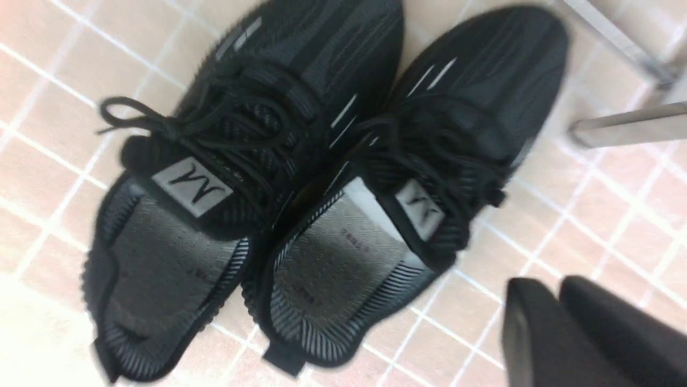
Depth to the shelf leg at (627, 126), please. (Unit: mm) Answer: 296 mm.
What's the depth to the shoes at (322, 49) (mm)? Answer: 268 mm.
